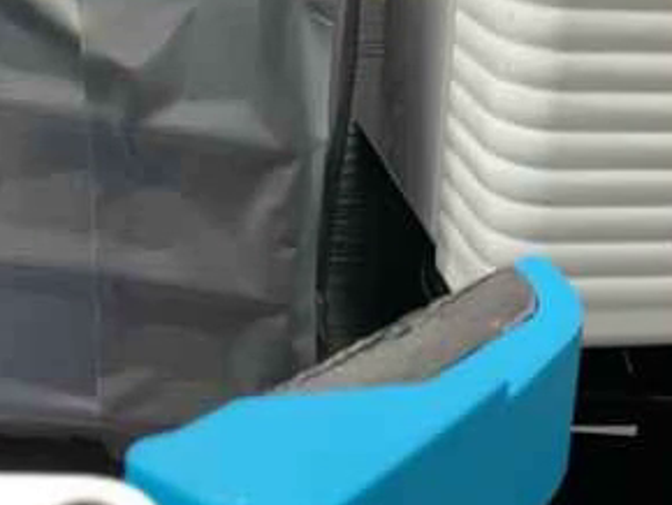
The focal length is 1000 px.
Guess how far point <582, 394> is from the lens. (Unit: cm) 26.5 cm from the camera.
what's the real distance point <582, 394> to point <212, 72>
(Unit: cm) About 13.2 cm, straight-line.
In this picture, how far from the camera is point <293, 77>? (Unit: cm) 19.9 cm.
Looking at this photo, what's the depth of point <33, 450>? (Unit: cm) Somewhere near 25.8 cm.
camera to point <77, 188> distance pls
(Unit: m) Maybe 0.215 m.
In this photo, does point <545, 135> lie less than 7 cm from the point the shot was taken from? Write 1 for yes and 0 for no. 0
